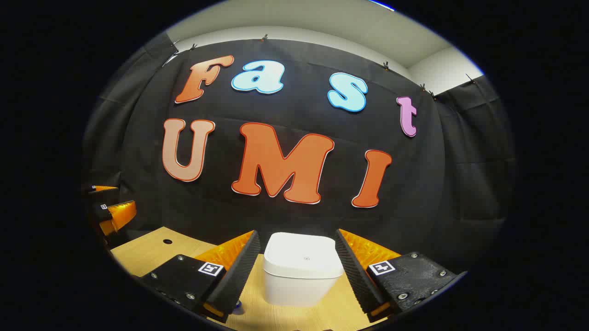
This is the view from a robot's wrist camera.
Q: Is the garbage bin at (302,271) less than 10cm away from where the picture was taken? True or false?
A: false
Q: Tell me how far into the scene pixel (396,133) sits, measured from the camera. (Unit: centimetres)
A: 55.5cm
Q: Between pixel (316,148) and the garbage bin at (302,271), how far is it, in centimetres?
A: 42.6cm
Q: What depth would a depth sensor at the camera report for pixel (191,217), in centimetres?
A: 50.4cm
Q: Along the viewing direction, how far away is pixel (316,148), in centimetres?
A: 51.2cm
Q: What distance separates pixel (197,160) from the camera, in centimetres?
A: 46.5cm
